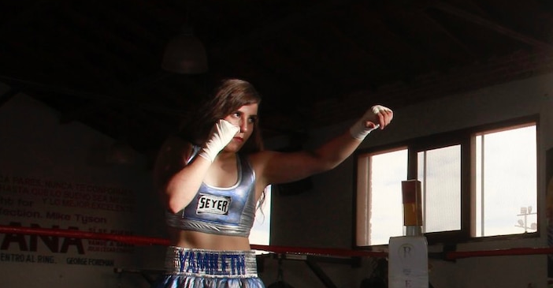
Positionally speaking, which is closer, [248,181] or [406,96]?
[248,181]

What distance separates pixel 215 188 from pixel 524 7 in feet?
14.9

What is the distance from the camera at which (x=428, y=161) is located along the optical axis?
685cm

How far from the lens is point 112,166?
406 inches

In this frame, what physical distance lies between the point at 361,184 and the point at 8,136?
4617 mm

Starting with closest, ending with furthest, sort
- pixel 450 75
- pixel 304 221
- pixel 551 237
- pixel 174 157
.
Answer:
pixel 174 157
pixel 551 237
pixel 450 75
pixel 304 221

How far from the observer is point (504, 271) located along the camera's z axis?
6126 mm

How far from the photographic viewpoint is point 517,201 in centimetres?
604

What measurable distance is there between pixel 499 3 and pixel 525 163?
4.29 feet

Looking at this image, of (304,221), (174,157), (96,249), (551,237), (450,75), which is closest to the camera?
(174,157)

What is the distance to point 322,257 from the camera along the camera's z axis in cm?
718

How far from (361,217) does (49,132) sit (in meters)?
4.52

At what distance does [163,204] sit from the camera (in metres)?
1.61

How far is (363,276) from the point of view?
7430 millimetres

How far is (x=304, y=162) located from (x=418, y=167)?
16.9 ft

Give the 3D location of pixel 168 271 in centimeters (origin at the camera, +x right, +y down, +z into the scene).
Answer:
(-24, 28, 171)

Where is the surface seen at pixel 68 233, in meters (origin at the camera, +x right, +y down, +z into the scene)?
(-0.92, 0.39, 3.38)

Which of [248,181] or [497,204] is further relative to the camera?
[497,204]

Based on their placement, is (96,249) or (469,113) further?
(96,249)

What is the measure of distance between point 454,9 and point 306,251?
222 centimetres

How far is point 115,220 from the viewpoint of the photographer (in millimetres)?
10177

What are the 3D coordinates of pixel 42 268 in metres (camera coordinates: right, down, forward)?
(-2.91, 1.55, 9.54)

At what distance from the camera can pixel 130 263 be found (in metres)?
10.2
